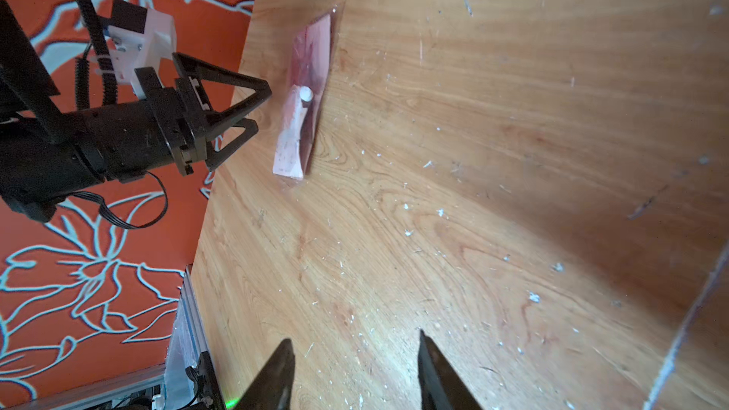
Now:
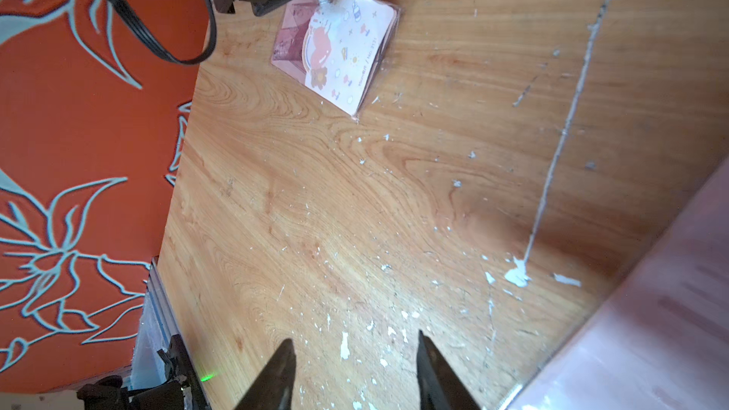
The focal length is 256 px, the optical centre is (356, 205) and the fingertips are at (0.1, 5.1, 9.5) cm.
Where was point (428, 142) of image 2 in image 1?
[496, 234]
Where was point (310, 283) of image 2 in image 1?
[342, 352]
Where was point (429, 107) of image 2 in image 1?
[499, 190]
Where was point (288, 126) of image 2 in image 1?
[324, 169]
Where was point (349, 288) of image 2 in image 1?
[386, 374]
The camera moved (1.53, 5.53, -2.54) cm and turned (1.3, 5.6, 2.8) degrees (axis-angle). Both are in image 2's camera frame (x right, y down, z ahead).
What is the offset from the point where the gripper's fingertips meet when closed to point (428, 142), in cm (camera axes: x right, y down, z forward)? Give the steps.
Same point in image 1: (496, 234)
Lens distortion: small
Corrected for the turn = (496, 234) rotated by (-1.3, -5.6, -2.8) degrees = (467, 232)
Shift in y = 232 − 142 = 90 px
Pixels from centre = 232 − 205 = 27 px
Depth = (focal length × move down − pixels from centre × move ahead) / shift = (256 × 5.53 − 27 × (-2.54)) / 90 = (1415.68 − (-68.58)) / 90 = 1484.26 / 90 = 16.5 cm
Right of the camera ≈ 4.7 cm
Down from the camera ≈ -3.8 cm
From the fingertips = (right, down, depth) − fingertips = (4.7, -3.8, 16.5) − (0.1, 5.1, 9.5) = (4.6, -8.9, 7.0) cm
Is that point where the fingertips would close? no
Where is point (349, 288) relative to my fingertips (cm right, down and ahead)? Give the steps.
Same point in image 1: (386, 374)
Lens distortion: small
Corrected for the turn = (386, 374) rotated by (-1.3, -5.6, -2.8) degrees = (370, 380)
Shift in y = 380 − 288 = 92 px
Pixels from centre = 380 − 205 = 175 px
Depth = (focal length × move down − pixels from centre × move ahead) / shift = (256 × 5.53 − 175 × (-2.54)) / 92 = (1415.68 − (-444.5)) / 92 = 1860.18 / 92 = 20.2 cm
Right of the camera ≈ -0.6 cm
Down from the camera ≈ 6.1 cm
From the fingertips = (right, down, depth) − fingertips = (-0.6, 6.1, 20.2) − (0.1, 5.1, 9.5) = (-0.7, 1.0, 10.7) cm
Is that point where the fingertips would close? no
